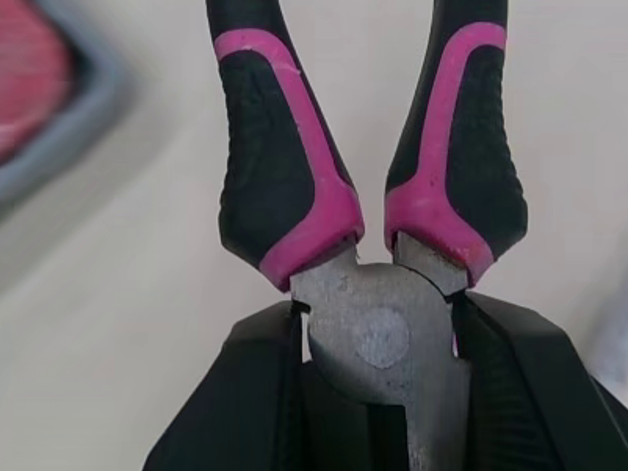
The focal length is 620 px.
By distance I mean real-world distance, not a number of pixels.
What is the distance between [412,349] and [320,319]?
0.043 ft

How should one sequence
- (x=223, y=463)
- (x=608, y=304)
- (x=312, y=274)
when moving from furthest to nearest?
(x=608, y=304)
(x=312, y=274)
(x=223, y=463)

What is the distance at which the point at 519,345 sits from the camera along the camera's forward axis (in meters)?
0.071

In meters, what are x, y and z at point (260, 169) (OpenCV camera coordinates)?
(-0.008, -0.010, 0.090)

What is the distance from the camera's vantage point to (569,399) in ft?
0.211

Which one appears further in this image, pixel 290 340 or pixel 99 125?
pixel 99 125

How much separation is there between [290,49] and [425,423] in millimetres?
58

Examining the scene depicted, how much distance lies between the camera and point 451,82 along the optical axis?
0.091 m

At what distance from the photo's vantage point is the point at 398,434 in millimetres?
80

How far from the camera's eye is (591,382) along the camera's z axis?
6.7 centimetres

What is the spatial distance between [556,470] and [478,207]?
39 mm

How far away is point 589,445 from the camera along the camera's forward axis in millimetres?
60

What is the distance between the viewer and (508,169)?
0.298ft

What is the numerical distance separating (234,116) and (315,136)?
0.013 metres

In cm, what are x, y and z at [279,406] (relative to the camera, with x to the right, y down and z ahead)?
(-0.4, 1.8, 6.6)

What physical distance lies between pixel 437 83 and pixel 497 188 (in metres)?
0.018

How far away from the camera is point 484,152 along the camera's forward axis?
0.293ft

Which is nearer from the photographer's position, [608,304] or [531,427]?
[531,427]

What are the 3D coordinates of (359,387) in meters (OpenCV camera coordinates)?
(0.006, 0.020, 0.080)

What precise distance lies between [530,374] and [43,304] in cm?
17.5

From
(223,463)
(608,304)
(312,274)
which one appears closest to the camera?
(223,463)

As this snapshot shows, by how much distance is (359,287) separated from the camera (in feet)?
0.282

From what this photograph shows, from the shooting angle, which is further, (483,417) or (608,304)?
(608,304)
